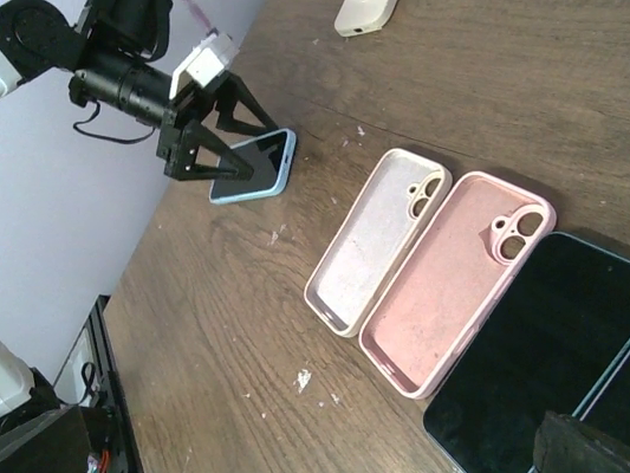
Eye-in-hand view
1. Give an estimate of the overall length of the phone case located at (x=407, y=185).
A: 10 inches
B: 6 inches
C: 4 inches
D: 16 inches
B
2. Give me the range from the camera to the phone case located at (x=407, y=185).
A: 15 inches
B: 23 inches
A
